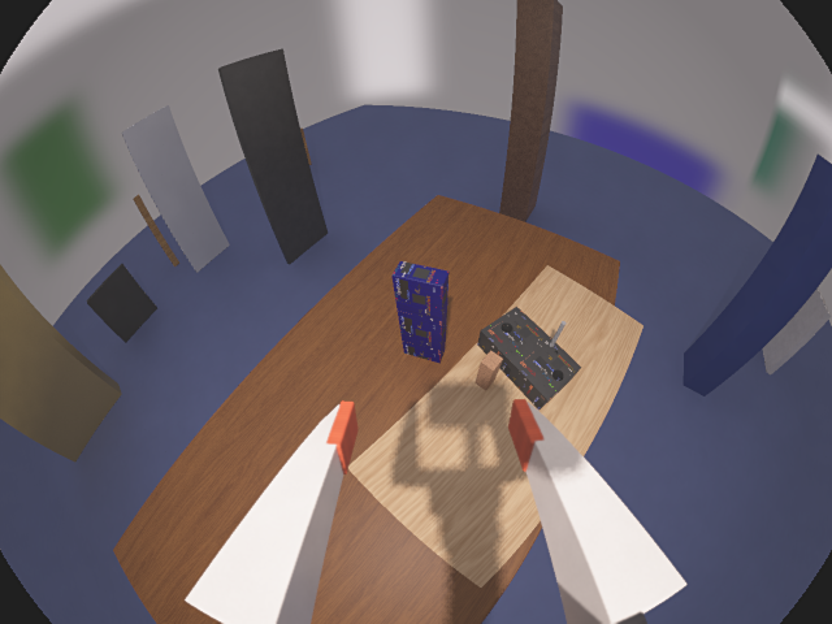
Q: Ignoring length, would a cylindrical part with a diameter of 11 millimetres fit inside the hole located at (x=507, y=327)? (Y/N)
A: Y
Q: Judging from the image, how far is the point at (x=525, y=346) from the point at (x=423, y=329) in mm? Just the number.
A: 190
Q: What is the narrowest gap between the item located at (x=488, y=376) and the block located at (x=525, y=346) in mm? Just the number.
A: 24
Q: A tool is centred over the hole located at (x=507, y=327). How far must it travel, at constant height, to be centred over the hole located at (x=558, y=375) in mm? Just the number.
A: 130
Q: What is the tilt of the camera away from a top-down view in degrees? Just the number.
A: 39
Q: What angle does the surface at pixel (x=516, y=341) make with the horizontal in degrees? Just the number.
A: 0
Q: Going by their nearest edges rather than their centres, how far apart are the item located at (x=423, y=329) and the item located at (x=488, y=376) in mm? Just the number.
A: 76
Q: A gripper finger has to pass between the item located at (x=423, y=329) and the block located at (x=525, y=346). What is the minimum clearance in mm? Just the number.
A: 64
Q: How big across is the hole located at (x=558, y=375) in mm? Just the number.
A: 22
